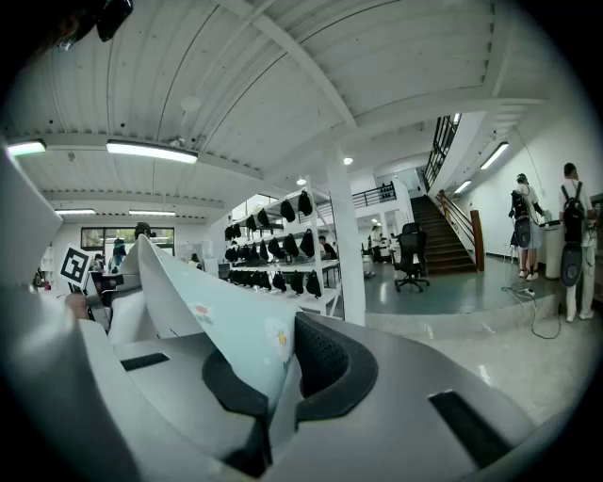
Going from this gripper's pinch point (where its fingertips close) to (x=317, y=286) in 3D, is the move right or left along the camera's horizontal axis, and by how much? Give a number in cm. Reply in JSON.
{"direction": "right", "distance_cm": 18.5}

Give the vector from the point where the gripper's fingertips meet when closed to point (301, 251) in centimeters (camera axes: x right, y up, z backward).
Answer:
(4.3, -7.3, -185.6)

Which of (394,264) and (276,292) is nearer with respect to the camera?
(276,292)

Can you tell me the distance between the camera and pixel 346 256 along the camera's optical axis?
167.3 cm

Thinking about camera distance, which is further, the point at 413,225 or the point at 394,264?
the point at 394,264

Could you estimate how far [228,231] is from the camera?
94.80 inches

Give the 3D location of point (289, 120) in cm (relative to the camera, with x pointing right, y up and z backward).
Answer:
(-12.3, 157.7, -149.9)

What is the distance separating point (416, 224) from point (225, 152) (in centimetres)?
323.3

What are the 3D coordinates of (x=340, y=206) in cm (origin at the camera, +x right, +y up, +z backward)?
(51.3, 45.0, -171.2)

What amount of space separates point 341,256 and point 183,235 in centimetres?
513.6

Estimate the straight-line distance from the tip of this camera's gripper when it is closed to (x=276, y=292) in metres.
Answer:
2.005

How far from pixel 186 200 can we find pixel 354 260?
3999 millimetres

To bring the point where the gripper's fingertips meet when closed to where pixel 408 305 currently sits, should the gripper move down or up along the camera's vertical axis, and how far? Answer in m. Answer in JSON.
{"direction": "down", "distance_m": 0.782}

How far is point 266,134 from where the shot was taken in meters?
1.696

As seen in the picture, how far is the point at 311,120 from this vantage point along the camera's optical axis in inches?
60.06

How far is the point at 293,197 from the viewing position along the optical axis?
61.16 inches

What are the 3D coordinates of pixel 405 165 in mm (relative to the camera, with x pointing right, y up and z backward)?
(5112, 3739, -5444)

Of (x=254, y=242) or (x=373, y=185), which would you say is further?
(x=373, y=185)

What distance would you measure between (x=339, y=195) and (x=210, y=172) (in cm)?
237.8

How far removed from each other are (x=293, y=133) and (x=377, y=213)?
500.6cm

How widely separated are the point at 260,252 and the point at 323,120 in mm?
1967

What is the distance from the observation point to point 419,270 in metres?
1.880

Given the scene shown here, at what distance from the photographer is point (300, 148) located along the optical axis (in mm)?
2027

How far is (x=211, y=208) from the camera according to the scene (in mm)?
3644

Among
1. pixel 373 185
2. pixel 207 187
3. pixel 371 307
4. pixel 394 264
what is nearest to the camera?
pixel 371 307

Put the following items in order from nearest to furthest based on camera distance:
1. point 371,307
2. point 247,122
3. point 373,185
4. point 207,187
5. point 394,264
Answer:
point 247,122 < point 371,307 < point 394,264 < point 207,187 < point 373,185

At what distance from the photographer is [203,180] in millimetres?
2487
